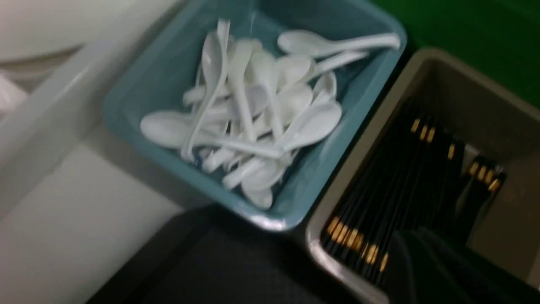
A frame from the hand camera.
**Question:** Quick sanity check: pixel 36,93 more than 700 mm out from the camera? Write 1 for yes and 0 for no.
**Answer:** 0

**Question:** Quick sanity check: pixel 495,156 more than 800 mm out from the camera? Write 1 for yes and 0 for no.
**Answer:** 0

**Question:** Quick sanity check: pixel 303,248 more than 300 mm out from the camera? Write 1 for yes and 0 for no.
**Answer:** 1

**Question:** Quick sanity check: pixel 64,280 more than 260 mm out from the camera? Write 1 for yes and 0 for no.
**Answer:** 1

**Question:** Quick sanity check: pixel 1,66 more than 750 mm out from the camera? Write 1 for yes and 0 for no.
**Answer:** 0

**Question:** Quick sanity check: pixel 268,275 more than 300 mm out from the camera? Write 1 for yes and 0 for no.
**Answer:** 1

